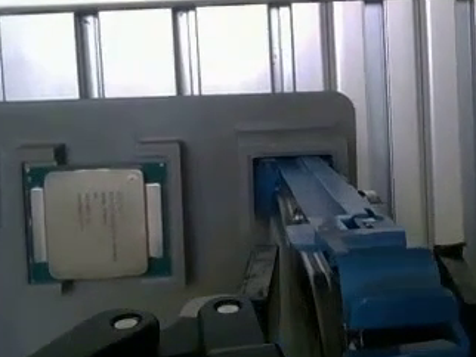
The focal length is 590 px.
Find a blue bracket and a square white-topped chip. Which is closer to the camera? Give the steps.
Blue bracket: at (407, 341), depth ~ 11.1 cm
Square white-topped chip: at (95, 208), depth ~ 22.1 cm
Depths: 11.1 < 22.1
Closer to the camera: blue bracket
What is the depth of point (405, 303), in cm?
11.0
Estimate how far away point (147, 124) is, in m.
0.23
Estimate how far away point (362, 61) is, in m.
0.25
